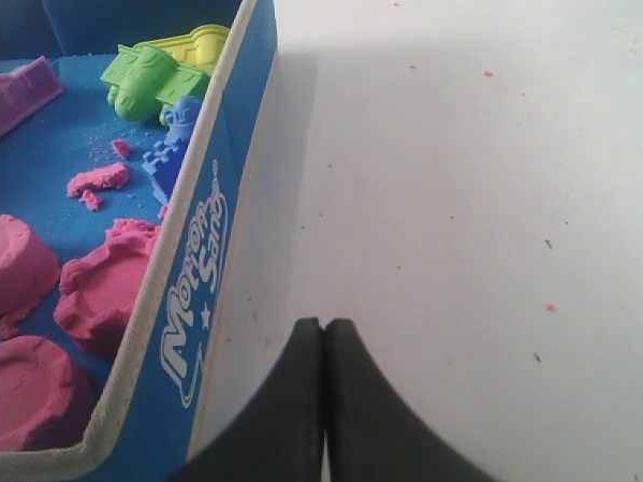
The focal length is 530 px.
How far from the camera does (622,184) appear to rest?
0.34 meters

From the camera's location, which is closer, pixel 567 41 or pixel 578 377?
pixel 578 377

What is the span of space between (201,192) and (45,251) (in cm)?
11.6

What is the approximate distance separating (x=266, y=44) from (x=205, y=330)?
242 mm

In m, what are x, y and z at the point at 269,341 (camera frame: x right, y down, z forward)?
(-0.027, 0.052, 0.276)

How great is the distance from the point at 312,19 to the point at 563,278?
0.37 meters

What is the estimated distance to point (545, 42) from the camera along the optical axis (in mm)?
465

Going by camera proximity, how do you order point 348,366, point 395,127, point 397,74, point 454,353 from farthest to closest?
point 397,74, point 395,127, point 454,353, point 348,366

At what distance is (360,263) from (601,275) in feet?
0.42

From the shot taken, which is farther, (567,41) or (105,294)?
(567,41)

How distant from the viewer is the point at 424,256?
0.31 meters

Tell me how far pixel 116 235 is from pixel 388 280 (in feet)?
0.56

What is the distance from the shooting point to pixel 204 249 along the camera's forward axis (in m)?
0.28

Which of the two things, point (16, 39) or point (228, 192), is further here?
point (16, 39)

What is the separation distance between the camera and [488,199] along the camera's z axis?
0.33 m

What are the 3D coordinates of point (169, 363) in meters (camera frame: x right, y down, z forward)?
(-0.066, 0.053, 0.231)

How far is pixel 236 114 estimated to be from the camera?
1.057 feet

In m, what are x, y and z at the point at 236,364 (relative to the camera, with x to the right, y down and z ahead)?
(-0.043, 0.062, 0.269)

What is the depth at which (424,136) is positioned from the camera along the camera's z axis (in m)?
0.38

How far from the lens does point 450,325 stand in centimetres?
27.4

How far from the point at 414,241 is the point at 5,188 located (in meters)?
0.28

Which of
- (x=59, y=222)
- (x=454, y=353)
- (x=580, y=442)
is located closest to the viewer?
(x=580, y=442)

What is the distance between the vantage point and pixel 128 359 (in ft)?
0.66
